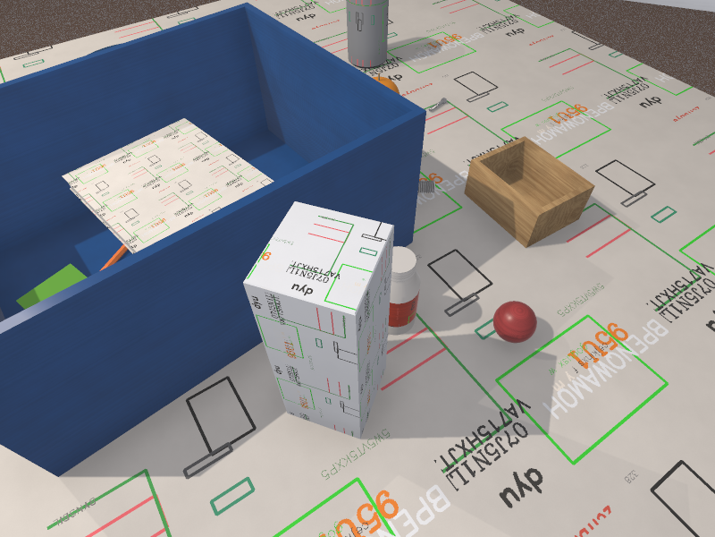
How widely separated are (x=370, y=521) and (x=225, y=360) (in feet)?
0.62

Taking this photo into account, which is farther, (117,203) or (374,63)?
(374,63)

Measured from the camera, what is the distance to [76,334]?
313mm

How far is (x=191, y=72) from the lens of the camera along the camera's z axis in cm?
55.9

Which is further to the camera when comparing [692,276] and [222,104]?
[222,104]

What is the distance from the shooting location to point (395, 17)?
910mm

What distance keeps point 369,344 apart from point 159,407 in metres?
0.22

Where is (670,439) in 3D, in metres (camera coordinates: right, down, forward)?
(0.264, 0.144, 0.399)

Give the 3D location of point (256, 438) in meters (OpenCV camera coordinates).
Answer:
(-0.087, 0.145, 0.406)

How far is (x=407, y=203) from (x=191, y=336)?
0.797 ft

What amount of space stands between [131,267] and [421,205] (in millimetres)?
363

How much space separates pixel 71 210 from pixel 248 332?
0.986 feet

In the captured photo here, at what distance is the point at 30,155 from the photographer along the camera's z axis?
0.50 m

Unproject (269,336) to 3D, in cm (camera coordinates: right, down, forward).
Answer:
(-5.8, 4.5, 31.3)

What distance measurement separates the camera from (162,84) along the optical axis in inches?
21.49

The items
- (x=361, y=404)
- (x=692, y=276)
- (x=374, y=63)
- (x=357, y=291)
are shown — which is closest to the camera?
(x=357, y=291)

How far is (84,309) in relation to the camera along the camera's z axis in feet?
1.00

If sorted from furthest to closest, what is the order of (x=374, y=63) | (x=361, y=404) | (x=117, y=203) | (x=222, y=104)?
(x=374, y=63) → (x=222, y=104) → (x=117, y=203) → (x=361, y=404)

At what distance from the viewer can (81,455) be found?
39.1 centimetres

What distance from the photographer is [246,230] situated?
35.7 centimetres

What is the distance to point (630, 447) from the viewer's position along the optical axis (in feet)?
1.30

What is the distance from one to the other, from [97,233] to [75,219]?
1.65 inches

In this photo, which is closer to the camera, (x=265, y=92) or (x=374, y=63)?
(x=265, y=92)
